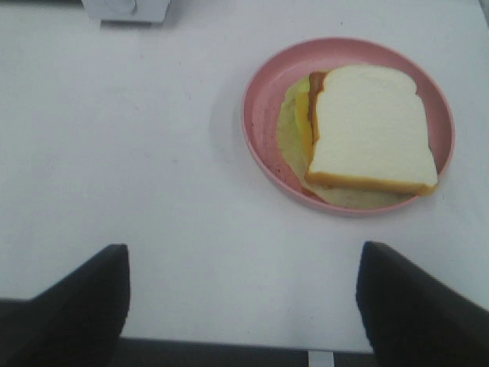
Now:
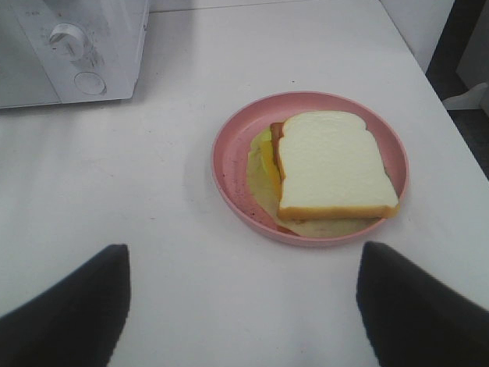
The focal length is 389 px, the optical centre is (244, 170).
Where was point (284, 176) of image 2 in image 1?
[317, 137]
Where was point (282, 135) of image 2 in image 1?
[322, 89]
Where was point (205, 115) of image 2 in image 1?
[240, 52]
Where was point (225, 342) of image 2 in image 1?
[234, 295]
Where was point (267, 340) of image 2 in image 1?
[277, 300]
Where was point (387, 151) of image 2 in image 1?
[434, 120]
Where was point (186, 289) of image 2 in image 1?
[201, 237]
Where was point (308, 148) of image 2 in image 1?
[349, 109]
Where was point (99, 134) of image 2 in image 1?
[126, 60]
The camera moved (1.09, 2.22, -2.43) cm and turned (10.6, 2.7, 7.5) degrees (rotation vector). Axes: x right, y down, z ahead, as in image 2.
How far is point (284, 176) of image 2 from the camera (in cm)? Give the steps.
Match in image 1: (317, 137)
Lens distortion: small
Without the rotation = (317, 137) rotated by (-10.6, -2.7, -7.5) degrees = (298, 201)
Disparity in y = 201 − 176 = 25 px
Pixels from centre = 201 − 170 = 31 px
Depth = (focal length × move down − pixels from centre × move ahead) / disparity = (389 × 2.22 − 31 × (-2.43)) / 25 = (863.58 − (-75.33)) / 25 = 938.91 / 25 = 37.6 cm
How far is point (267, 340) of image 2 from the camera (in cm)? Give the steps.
Match in image 1: (277, 300)
Lens distortion: small
Without the rotation = (277, 300) rotated by (-10.6, -2.7, -7.5) degrees = (284, 381)
Disparity in y = 381 − 340 = 41 px
Pixels from centre = 381 − 170 = 211 px
Depth = (focal length × move down − pixels from centre × move ahead) / disparity = (389 × 2.22 − 211 × (-2.43)) / 41 = (863.58 − (-512.73)) / 41 = 1376.31 / 41 = 33.6 cm
